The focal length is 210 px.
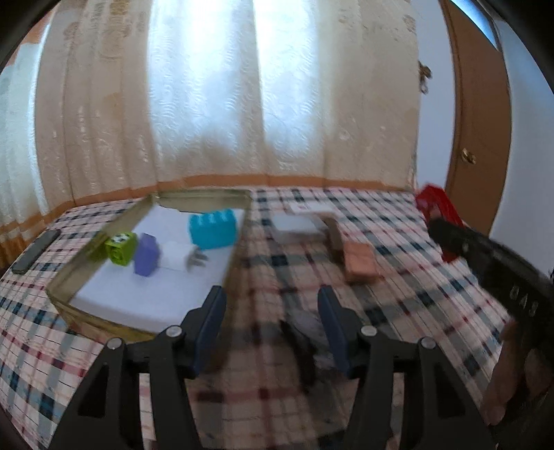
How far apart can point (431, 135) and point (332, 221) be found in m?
0.649

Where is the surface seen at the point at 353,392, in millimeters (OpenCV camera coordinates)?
(63, 120, 122)

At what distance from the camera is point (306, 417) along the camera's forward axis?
10.7 centimetres

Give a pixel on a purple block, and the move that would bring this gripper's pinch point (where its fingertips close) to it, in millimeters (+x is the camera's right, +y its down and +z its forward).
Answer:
(147,254), offset (-139, -15, 79)

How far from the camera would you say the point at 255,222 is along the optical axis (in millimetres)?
366

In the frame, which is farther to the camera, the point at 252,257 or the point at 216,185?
the point at 216,185

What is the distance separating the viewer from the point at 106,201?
0.459 m

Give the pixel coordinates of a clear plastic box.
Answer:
[298,225]

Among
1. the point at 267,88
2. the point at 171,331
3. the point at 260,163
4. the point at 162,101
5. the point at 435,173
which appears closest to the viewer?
the point at 171,331

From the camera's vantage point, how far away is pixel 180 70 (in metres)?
0.345

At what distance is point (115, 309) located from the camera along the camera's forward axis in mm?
167

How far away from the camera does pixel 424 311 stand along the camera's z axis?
18.6 cm

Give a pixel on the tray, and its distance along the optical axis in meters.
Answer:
[104, 235], 0.228 meters

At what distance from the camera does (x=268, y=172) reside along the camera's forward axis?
52.2 cm

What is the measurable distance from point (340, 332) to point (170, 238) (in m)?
0.287

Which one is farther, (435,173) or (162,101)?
(435,173)

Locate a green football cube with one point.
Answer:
(122, 248)

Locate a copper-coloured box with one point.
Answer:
(360,263)

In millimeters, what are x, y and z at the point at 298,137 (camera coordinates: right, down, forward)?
(66, -239, 467)

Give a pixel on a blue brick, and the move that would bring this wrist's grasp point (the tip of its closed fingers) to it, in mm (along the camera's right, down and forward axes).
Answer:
(212, 230), offset (-75, -43, 136)

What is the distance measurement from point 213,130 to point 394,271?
47.4 cm

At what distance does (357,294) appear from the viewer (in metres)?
0.220

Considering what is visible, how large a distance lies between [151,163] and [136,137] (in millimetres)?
79
